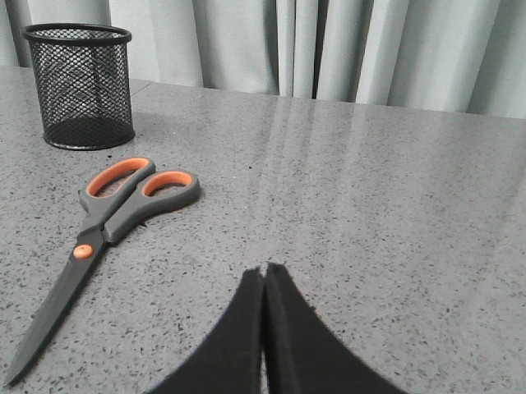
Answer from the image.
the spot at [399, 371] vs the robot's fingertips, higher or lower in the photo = lower
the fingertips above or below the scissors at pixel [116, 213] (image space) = below
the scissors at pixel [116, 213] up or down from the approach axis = down
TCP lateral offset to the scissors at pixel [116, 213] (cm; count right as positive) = -9.6
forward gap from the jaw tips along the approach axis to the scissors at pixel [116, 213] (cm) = 14.3
